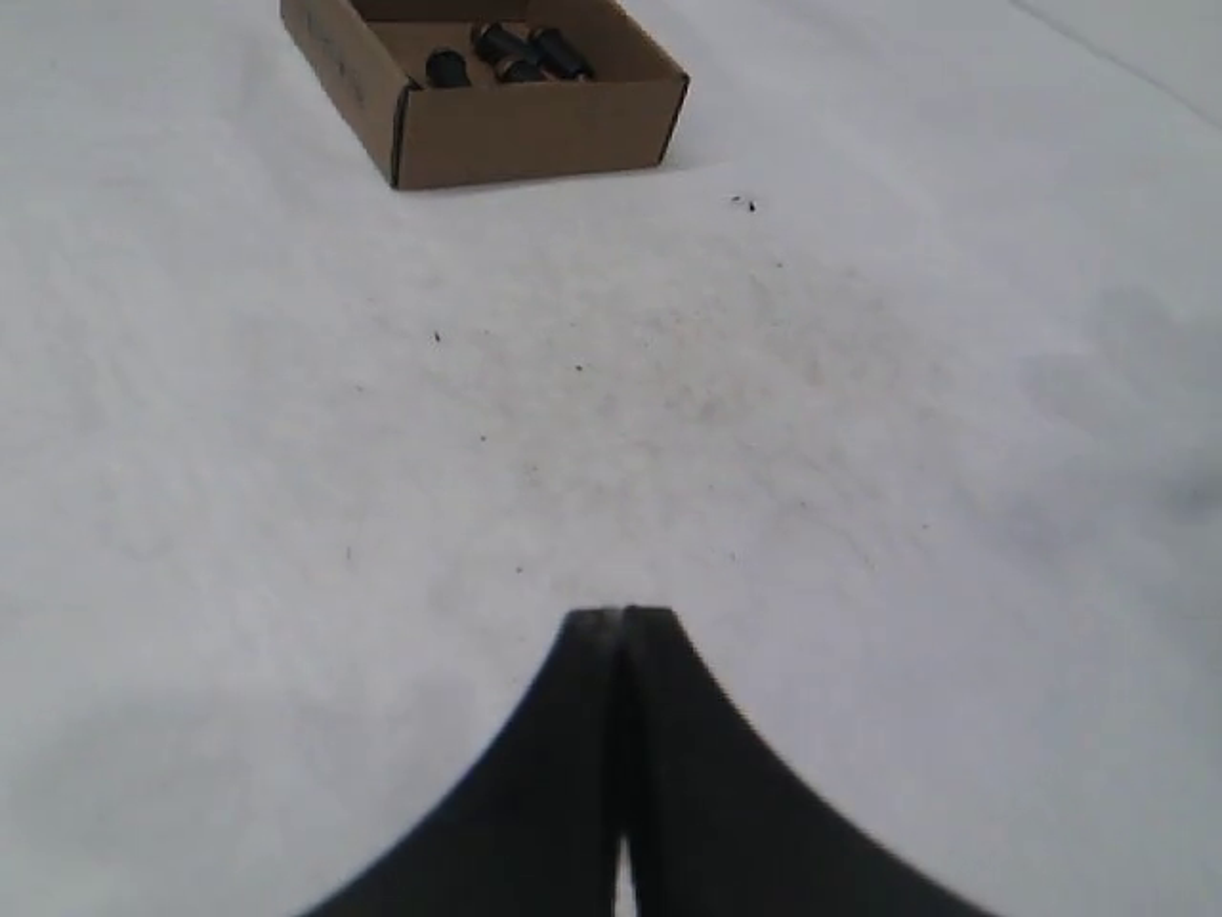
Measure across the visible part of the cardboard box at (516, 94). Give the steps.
Actual size ≈ 16.8 cm
Edge pixels: (329, 94), (684, 94)
Apparent size = 684 - 329 = 355 px
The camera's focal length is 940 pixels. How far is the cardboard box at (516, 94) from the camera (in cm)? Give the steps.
Distance from the camera = focal length * actual size / apparent size = 940 * 16.8 / 355 = 44.5 cm
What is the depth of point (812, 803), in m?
0.075
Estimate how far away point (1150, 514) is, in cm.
39.2
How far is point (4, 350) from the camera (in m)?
0.296
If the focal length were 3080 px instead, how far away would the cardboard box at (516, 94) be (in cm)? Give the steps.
Distance from the camera = focal length * actual size / apparent size = 3080 * 16.8 / 355 = 145.8 cm
